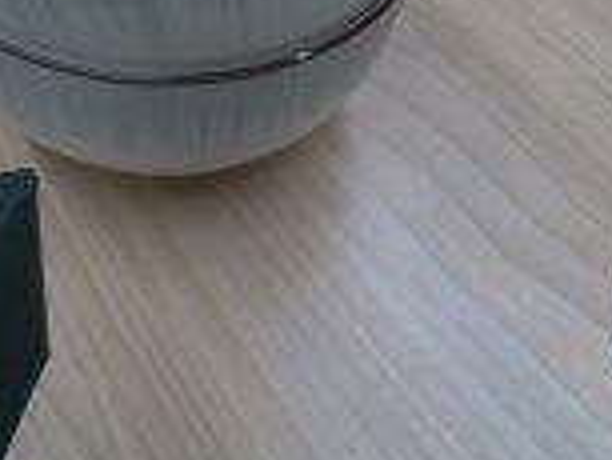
What's the camera's distance to the spot at pixel (162, 10)? Use centimeters. Answer: 14.1 centimetres
Looking at this photo, is the spot at pixel (10, 194) or the spot at pixel (606, 202) farther from where the picture was taken? Answer: The spot at pixel (606, 202)
I want to know how far the spot at pixel (154, 234) is from the camera. Use centimeters. Answer: 21.2 centimetres
